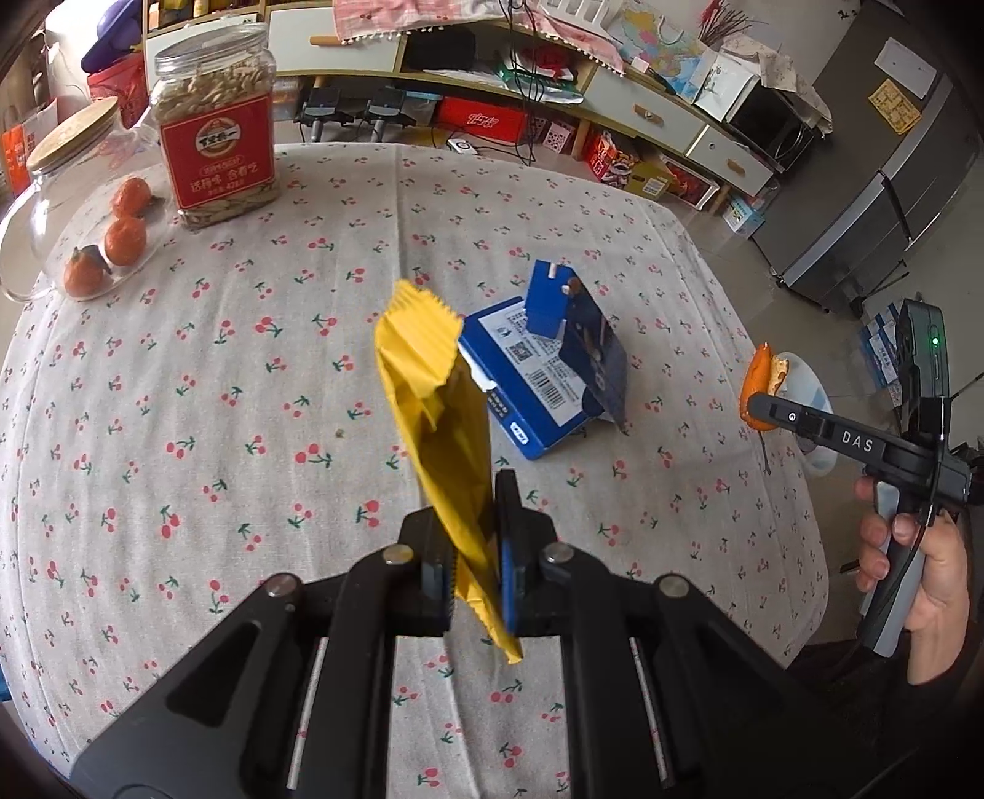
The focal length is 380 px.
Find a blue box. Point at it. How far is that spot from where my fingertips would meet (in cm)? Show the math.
Where the fingertips would meet: at (475, 485), depth ≈ 13.1 cm
Blue box: at (534, 395), depth ≈ 21.1 cm
Ahead = object depth − fingertip depth = 21.1 − 13.1 = 8.0 cm
Right of the fingertips ≈ 3.3 cm
Down from the fingertips ≈ -3.0 cm
Straight-line distance = √(ahead² + right² + down²) = √(8.0² + 3.3² + (-3.0)²) = 9.2 cm
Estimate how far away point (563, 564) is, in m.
0.073
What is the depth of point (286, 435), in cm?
18.0
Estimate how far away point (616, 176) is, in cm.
107.0
